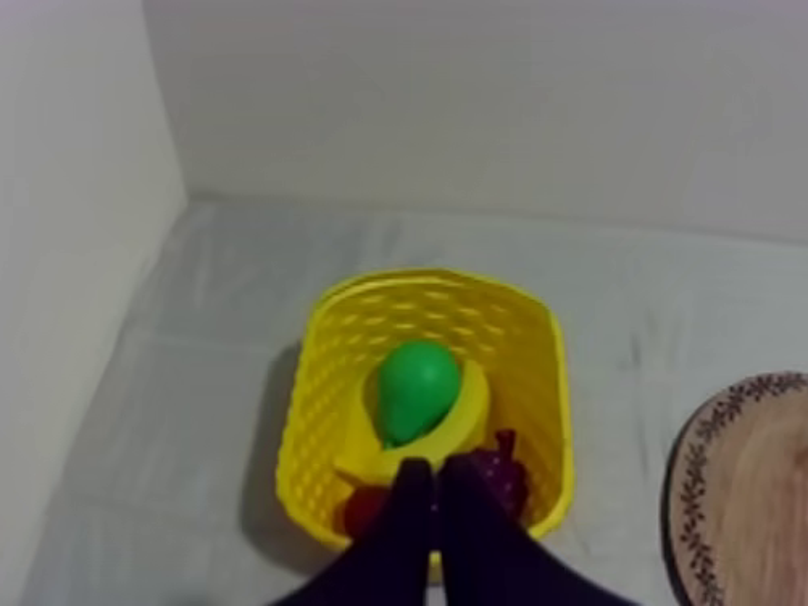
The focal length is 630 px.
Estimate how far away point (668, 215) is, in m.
0.665
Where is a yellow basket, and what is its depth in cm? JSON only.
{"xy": [453, 308], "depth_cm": 50.5}
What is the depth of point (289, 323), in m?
0.595
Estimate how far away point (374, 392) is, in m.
0.511
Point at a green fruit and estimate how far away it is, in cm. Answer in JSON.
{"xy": [420, 369], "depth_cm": 48.5}
